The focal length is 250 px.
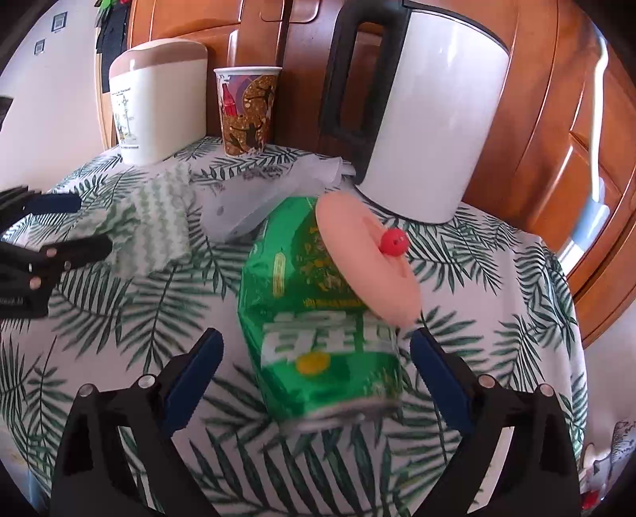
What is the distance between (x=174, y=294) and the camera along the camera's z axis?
0.149 m

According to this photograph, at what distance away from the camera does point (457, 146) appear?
18.7 cm

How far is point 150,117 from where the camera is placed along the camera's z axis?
229 mm

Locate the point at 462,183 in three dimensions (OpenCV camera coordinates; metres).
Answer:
(0.158, -0.086, 0.218)

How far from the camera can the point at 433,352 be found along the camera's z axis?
8.6cm

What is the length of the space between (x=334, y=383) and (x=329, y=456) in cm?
5.6

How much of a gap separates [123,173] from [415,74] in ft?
1.263

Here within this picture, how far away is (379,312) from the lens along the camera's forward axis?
11.5 centimetres

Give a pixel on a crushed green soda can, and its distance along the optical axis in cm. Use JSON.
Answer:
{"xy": [318, 330], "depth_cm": 10.6}

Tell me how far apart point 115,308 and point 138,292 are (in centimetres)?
2.3

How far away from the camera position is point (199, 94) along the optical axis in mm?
293

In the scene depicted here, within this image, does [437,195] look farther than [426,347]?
Yes

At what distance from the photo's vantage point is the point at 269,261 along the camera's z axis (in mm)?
139

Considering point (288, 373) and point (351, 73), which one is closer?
point (288, 373)

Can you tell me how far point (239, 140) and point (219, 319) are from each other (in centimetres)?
24.5

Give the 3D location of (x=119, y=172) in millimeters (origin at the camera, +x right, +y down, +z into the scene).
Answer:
(-296, -140, 264)

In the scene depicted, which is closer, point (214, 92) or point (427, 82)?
point (427, 82)

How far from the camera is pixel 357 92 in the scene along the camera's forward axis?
27.2 centimetres
